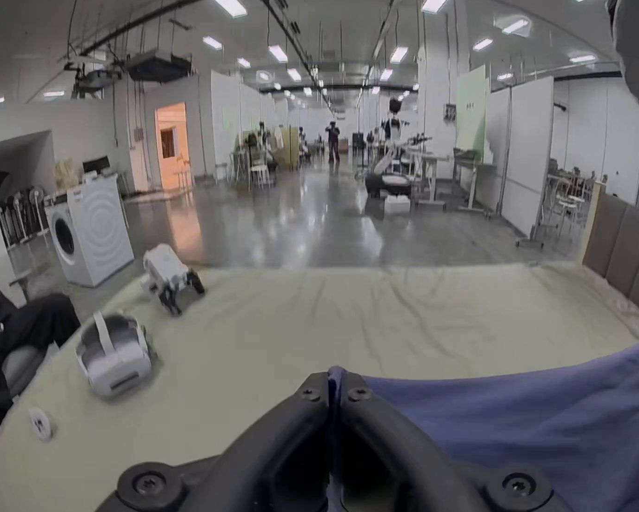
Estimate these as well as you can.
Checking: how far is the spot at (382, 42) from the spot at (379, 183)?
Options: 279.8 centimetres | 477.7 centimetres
477.7 centimetres
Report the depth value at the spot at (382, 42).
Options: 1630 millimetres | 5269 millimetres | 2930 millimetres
5269 millimetres
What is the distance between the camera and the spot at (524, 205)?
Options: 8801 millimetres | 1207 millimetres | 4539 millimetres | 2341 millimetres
2341 millimetres
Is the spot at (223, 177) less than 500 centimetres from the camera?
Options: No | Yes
No
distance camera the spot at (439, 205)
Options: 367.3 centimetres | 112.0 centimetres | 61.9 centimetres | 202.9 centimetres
367.3 centimetres
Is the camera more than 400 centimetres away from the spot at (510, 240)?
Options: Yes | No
No
